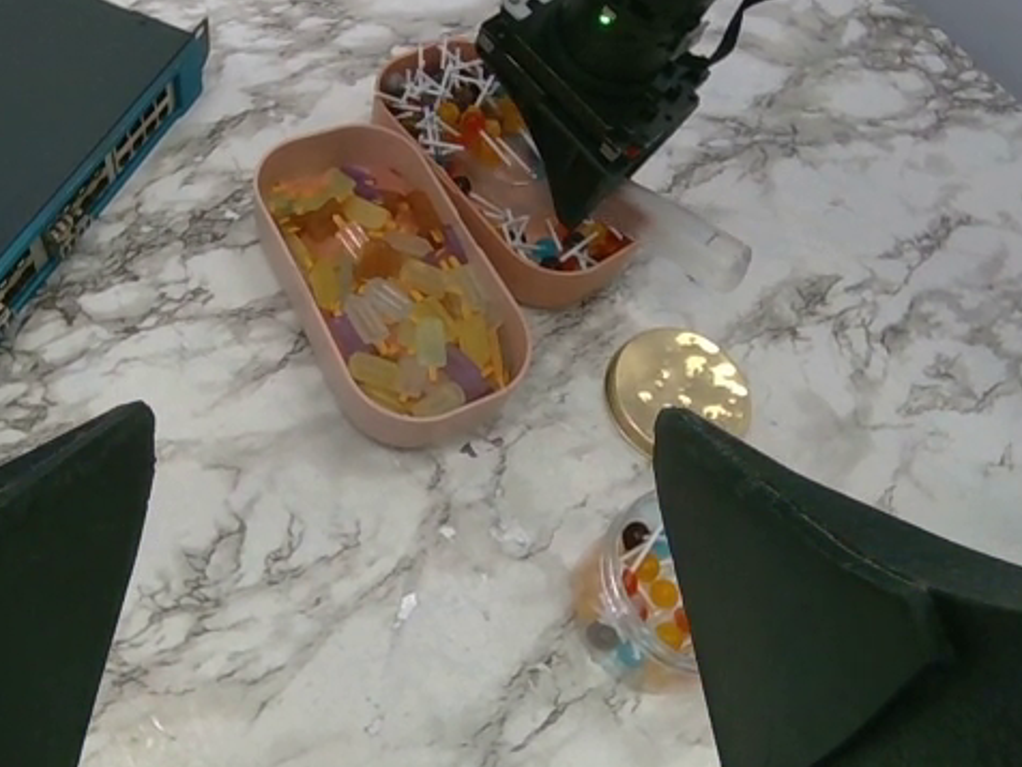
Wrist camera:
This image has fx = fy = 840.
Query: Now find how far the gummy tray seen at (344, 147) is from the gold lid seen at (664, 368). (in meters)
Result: 0.227 meters
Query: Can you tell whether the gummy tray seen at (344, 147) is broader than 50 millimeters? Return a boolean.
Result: true
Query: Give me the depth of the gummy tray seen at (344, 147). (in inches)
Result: 19.7 inches
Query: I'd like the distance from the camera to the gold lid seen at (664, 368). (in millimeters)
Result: 482 millimeters
